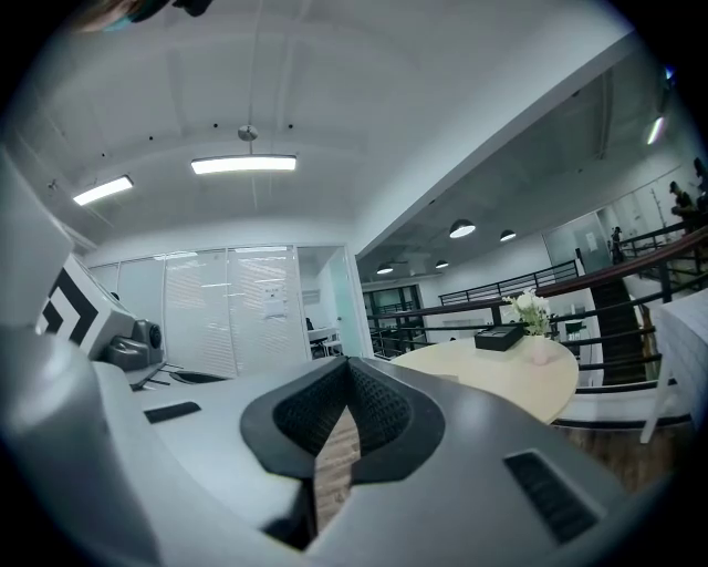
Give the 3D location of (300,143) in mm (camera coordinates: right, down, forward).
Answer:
(-754, -2013, 2036)

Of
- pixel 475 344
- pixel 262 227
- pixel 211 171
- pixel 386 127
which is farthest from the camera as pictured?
pixel 262 227

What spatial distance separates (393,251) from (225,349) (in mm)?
5839

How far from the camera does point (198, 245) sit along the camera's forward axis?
204.9 cm

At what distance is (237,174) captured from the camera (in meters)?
2.191

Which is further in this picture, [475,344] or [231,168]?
[231,168]

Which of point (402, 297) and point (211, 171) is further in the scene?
point (402, 297)

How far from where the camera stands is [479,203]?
3962mm

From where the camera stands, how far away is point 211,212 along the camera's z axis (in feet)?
7.244

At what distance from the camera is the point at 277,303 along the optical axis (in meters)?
2.381

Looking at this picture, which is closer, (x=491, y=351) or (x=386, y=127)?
(x=491, y=351)

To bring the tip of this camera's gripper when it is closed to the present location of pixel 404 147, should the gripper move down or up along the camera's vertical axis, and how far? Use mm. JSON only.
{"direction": "up", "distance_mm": 1628}

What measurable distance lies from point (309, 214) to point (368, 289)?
3.771 m

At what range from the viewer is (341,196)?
3178 millimetres

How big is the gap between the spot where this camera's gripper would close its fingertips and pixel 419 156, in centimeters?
208.7

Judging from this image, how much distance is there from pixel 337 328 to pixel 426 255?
4.129 m

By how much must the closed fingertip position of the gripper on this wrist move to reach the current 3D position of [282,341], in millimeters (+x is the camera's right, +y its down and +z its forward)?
(-1009, 881, 2193)

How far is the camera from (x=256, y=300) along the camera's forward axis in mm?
2268

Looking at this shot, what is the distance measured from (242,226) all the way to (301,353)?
2223 mm

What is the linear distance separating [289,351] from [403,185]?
8.979 feet

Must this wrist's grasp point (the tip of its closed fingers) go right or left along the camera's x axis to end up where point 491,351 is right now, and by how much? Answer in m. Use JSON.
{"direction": "right", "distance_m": 0.765}

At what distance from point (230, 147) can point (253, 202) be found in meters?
0.967

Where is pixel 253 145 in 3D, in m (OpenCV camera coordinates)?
(-1.414, -1.938, 1.848)

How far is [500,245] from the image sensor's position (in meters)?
4.598

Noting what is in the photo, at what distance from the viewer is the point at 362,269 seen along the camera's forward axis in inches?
229.12

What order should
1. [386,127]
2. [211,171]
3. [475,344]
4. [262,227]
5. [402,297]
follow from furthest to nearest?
[402,297] > [262,227] > [386,127] > [211,171] > [475,344]

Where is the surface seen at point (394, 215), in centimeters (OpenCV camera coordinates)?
(55.3, -81.0, 202.7)
